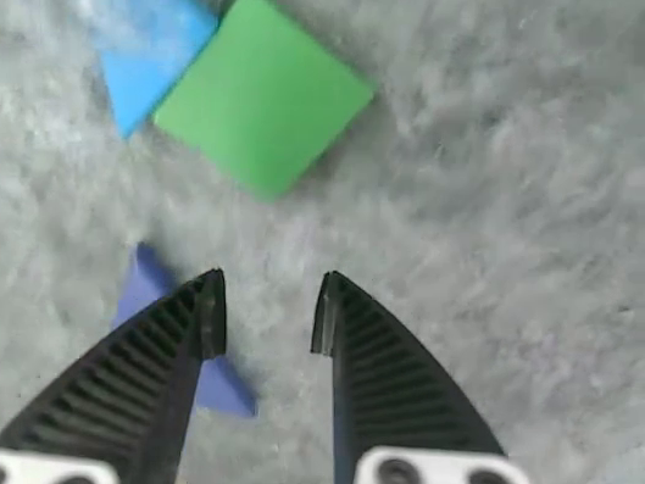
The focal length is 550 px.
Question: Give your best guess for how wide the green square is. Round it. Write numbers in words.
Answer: Three centimetres.

